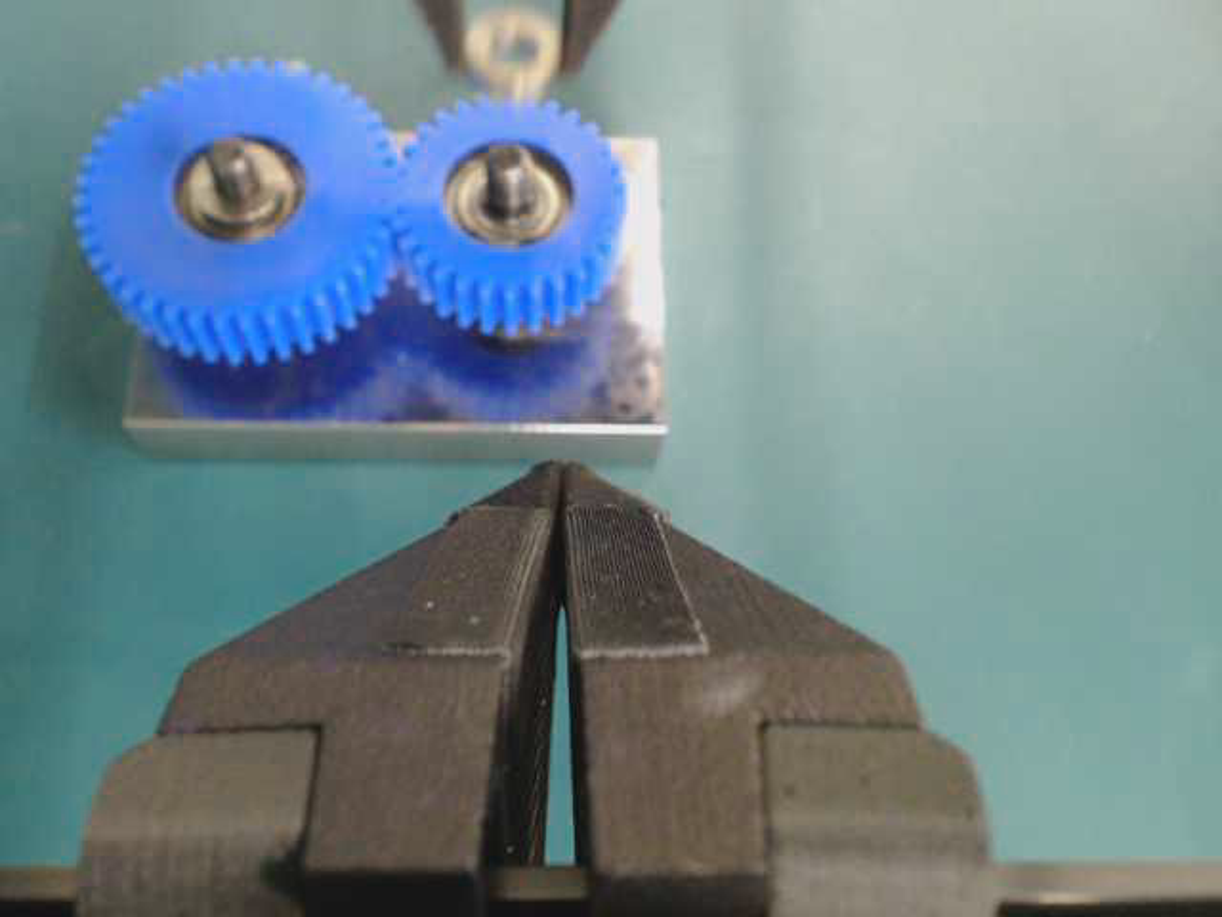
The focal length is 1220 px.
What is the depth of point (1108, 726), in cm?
32.7
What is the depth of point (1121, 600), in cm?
34.2
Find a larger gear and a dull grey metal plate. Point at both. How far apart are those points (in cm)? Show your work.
Larger gear: pixel (214, 291), depth ≈ 29.8 cm
Dull grey metal plate: pixel (621, 421), depth ≈ 33.7 cm
Offset in the image plane ≈ 10.5 cm
Depth offset = 33.7 - 29.8 = 3.9 cm
Total distance = √(offset in the image plane² + depth offset²) = √(10.5² + 3.9²) = 11.2 cm
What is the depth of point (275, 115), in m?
0.32
